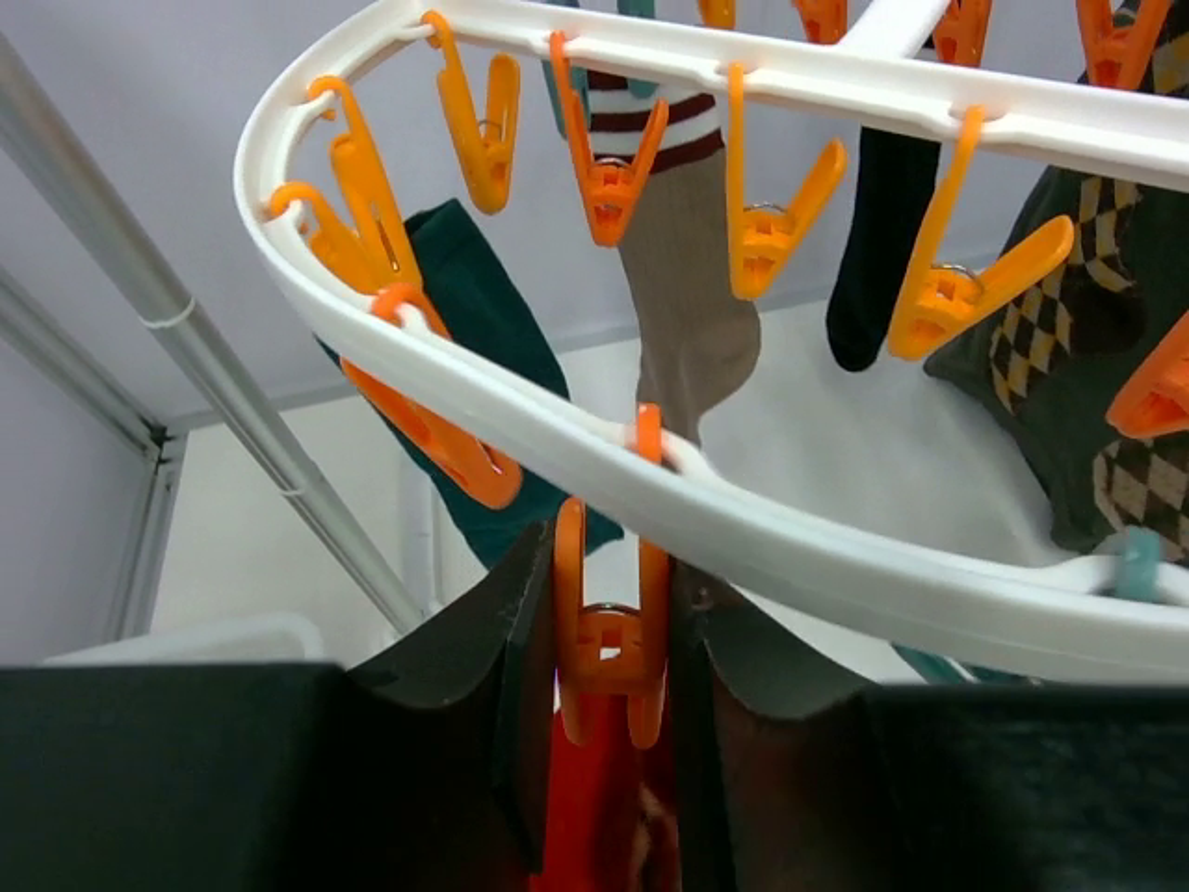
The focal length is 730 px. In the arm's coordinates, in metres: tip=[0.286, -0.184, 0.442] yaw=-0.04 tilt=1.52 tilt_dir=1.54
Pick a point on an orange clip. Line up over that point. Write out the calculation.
Orange clip: pixel (638, 632)
Spot straight below the gripper: (666, 853)
Gap right in the picture: about 0.006 m, ignoring height (the point only appears left of the landing spot because of the viewpoint)
Gap up in the picture: about -0.026 m, ignoring height (the point only appears above the landing spot because of the viewpoint)
Picture right, in the arm's axes = (cos(yaw), sin(yaw)) = (cos(-0.04), sin(-0.04)) = (0.999, -0.040)
Picture up, in the arm's axes = (-sin(yaw), cos(yaw)) = (0.040, 0.999)
Move = gap right * picture right + gap up * picture up = 0.006 * (0.999, -0.040) + (-0.026) * (0.040, 0.999) = (0.005, -0.026) m
Goal = tip + move = (0.286, -0.184) + (0.005, -0.026) = (0.291, -0.210) m
Length of the move = sqrt(0.005^2 + (-0.026)^2) = 0.026 m
Lined up already (within 0.02 m)? 0.026 >= 0.02, so no
